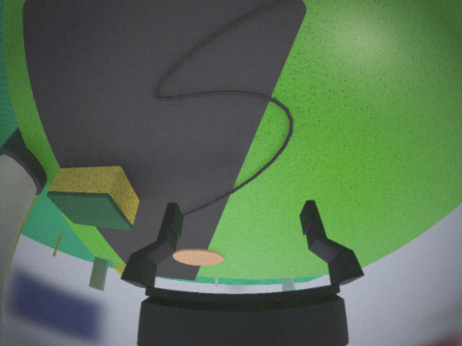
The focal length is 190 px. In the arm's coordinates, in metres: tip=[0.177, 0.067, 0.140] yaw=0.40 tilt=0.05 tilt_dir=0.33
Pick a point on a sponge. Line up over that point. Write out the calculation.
Sponge: pixel (95, 196)
Going straight down, the gripper lands at: (237, 157)
Gap right in the picture: about -0.126 m
Gap up in the picture: about 0.003 m
Picture right, in the arm's axes = (cos(yaw), sin(yaw)) = (cos(0.40), sin(0.40)) = (0.921, 0.389)
Picture up, in the arm's axes = (-sin(yaw), cos(yaw)) = (-0.389, 0.921)
Move = gap right * picture right + gap up * picture up = -0.126 * (0.921, 0.389) + 0.003 * (-0.389, 0.921) = (-0.117, -0.046) m
Goal = tip + move = (0.177, 0.067) + (-0.117, -0.046) = (0.060, 0.021) m
Distance to move = sqrt((-0.117)^2 + (-0.046)^2) = 0.126 m
Already lined up (within 0.02 m)? 0.126 >= 0.02, so no
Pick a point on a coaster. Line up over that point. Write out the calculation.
Coaster: pixel (198, 257)
Going straight down, the gripper lands at: (237, 157)
Gap right in the picture: about -0.082 m
Gap up in the picture: about -0.249 m
Picture right, in the arm's axes = (cos(yaw), sin(yaw)) = (cos(0.40), sin(0.40)) = (0.921, 0.389)
Picture up, in the arm's axes = (-sin(yaw), cos(yaw)) = (-0.389, 0.921)
Move = gap right * picture right + gap up * picture up = -0.082 * (0.921, 0.389) + (-0.249) * (-0.389, 0.921) = (0.021, -0.261) m
Goal = tip + move = (0.177, 0.067) + (0.021, -0.261) = (0.198, -0.194) m
Distance to move = sqrt(0.021^2 + (-0.261)^2) = 0.262 m
Already lined up (within 0.02 m)? 0.262 >= 0.02, so no
